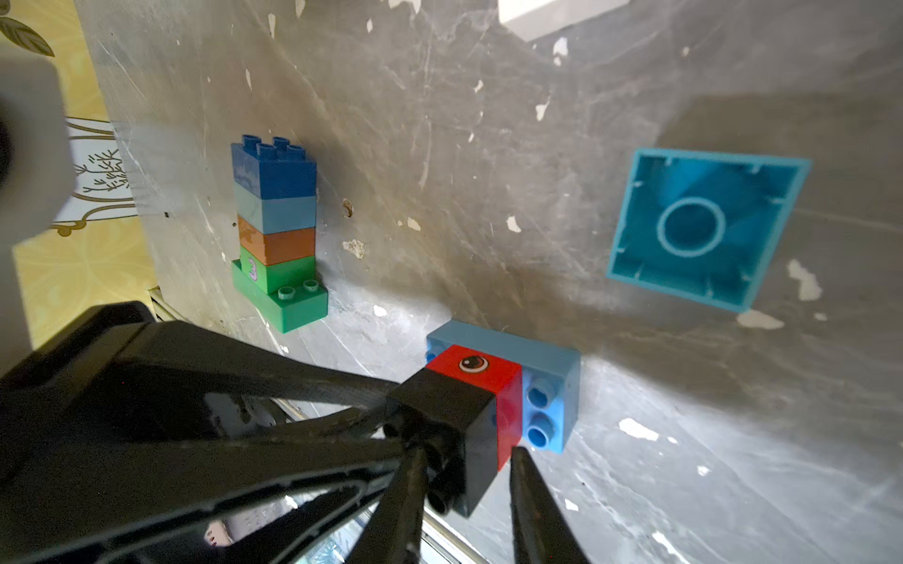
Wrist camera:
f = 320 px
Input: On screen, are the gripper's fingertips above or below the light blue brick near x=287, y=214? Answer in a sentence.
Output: In the 2D image, the gripper's fingertips are below the light blue brick near x=287, y=214.
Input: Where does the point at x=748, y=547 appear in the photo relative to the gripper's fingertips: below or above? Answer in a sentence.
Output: In the photo, the point at x=748, y=547 is below the gripper's fingertips.
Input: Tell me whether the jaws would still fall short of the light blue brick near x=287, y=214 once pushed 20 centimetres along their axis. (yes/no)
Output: No.
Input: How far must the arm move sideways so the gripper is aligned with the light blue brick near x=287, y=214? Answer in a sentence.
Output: That's 10.3 centimetres left.
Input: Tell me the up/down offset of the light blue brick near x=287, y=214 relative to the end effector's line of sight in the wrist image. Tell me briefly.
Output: Around 3.9 centimetres up, I think.
